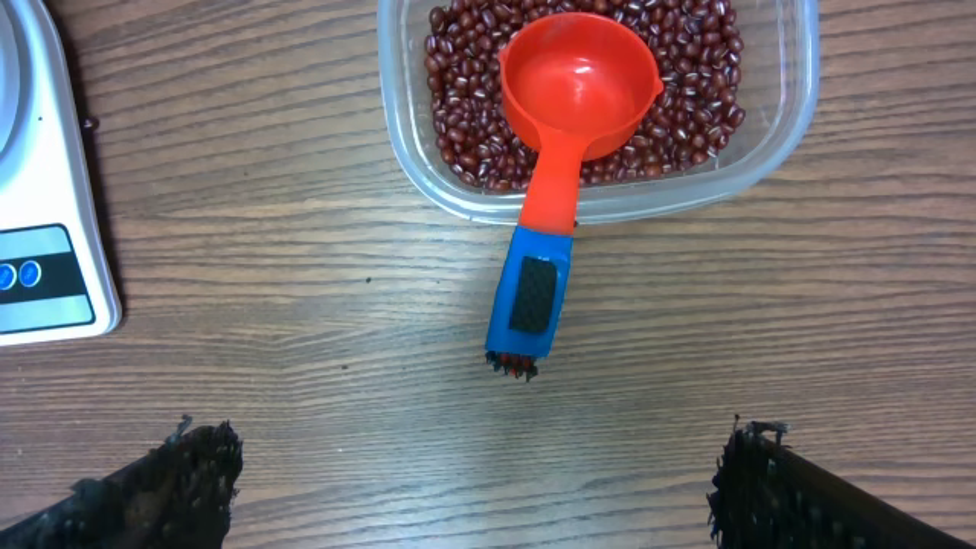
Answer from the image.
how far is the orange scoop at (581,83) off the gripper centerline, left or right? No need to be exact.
Roughly 4 cm right for the orange scoop at (581,83).
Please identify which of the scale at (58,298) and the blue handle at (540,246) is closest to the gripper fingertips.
The blue handle sits closer.
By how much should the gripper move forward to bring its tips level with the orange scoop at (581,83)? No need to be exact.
The orange scoop at (581,83): 17 cm.
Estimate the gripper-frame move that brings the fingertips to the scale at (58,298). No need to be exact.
Measured from the fingertips in gripper coordinates, the scale at (58,298) lies 23 cm left, 5 cm down and 16 cm forward.
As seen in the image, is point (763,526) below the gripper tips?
Yes.
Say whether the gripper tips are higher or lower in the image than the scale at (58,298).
The gripper tips are lower in the image.
